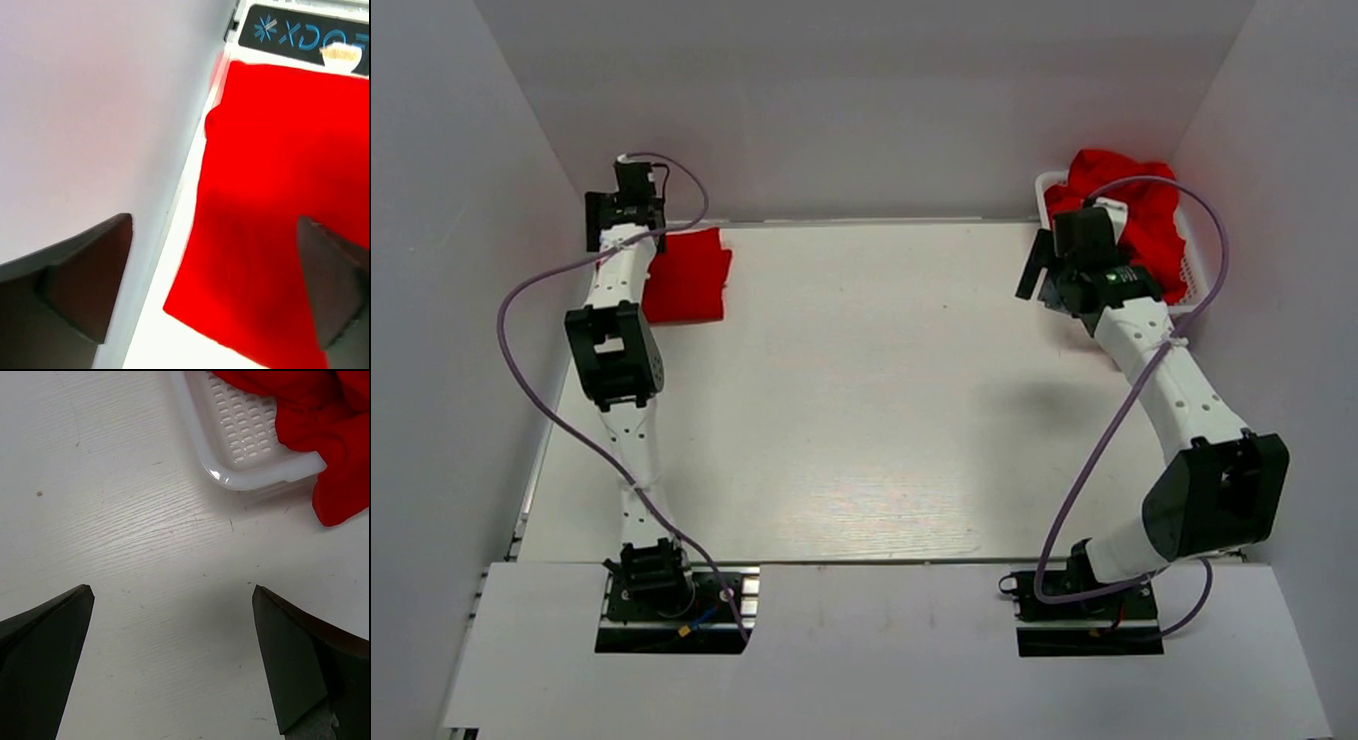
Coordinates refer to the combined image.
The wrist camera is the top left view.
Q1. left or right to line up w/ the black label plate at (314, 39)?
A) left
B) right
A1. B

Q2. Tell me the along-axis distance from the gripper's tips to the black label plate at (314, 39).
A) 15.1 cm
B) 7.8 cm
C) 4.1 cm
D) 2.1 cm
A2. A

